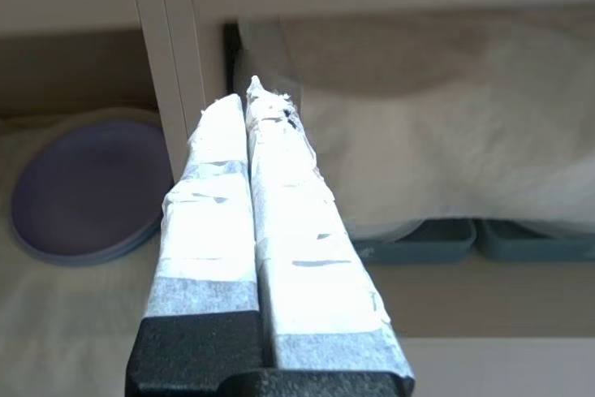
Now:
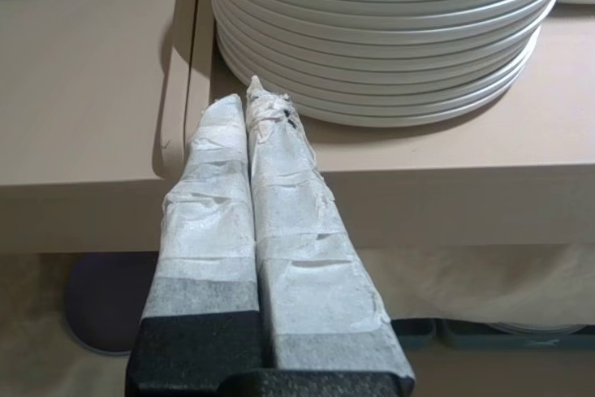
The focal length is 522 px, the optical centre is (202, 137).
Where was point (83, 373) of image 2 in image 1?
[33, 288]
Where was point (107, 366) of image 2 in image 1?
[62, 278]
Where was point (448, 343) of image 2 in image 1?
[491, 252]
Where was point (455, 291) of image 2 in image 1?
[510, 163]
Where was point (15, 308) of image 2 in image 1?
out of view
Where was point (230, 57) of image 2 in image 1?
out of view
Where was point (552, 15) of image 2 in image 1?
out of view
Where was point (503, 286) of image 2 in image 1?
[574, 154]
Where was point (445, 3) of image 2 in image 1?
out of view
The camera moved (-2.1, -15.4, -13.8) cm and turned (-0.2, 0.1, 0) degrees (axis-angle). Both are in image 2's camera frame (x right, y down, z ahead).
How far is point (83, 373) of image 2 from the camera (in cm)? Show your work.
Match in image 1: (33, 288)
Lens distortion: small
Without the rotation = (33, 288) rotated by (0.2, -0.1, 0) degrees = (32, 286)
Shift in y = 286 − 373 = -87 px
Pixels from centre = 286 − 137 = 149 px
Depth = (focal length × move down − pixels from centre × move ahead) / shift = (522 × (-15.4) − 149 × (-13.8)) / (-87) = (-8038.8 − (-2056.2)) / (-87) = -5982.6 / (-87) = 68.8 cm
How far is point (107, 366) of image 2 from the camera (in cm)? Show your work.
Match in image 1: (62, 278)
Lens distortion: small
Without the rotation = (62, 278) rotated by (0.2, -0.1, 0) degrees = (61, 276)
Shift in y = 276 − 366 = -90 px
Pixels from centre = 276 − 137 = 139 px
Depth = (focal length × move down − pixels from centre × move ahead) / shift = (522 × (-15.4) − 139 × (-13.8)) / (-90) = (-8038.8 − (-1918.2)) / (-90) = -6120.6 / (-90) = 68.0 cm
